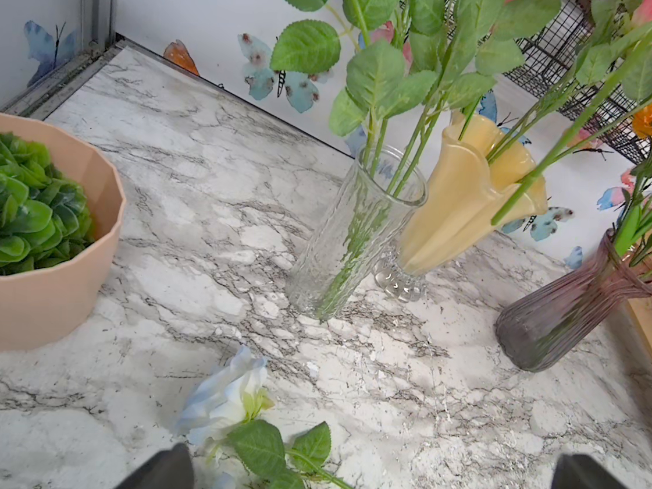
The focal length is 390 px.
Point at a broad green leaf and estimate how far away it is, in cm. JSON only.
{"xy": [305, 51], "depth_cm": 27.2}
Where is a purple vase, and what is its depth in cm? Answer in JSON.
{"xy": [546, 323], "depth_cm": 53.0}
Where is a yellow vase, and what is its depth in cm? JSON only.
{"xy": [472, 187], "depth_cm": 40.4}
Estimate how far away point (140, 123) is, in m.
0.51
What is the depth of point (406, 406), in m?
0.46
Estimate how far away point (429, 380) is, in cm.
49.6
